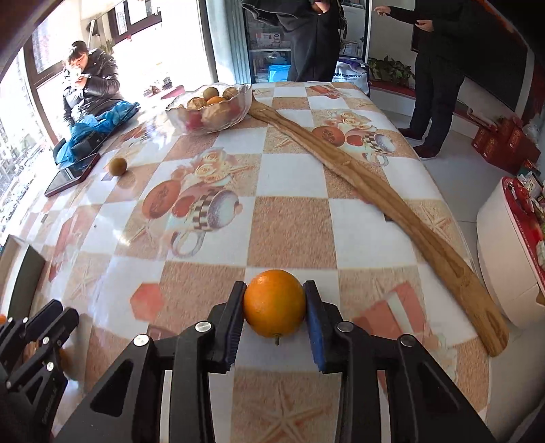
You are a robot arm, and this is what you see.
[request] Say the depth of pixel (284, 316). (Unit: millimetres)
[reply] Estimated at 90 millimetres.
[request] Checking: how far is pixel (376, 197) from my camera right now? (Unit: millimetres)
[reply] 157 millimetres from the camera.
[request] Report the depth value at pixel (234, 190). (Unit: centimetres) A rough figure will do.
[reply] 18 centimetres or so.
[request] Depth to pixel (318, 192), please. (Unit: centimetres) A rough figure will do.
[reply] Roughly 18 centimetres.
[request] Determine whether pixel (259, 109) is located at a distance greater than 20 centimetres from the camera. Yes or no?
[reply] Yes
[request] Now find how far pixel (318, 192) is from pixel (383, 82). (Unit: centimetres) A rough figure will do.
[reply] roughly 196 centimetres
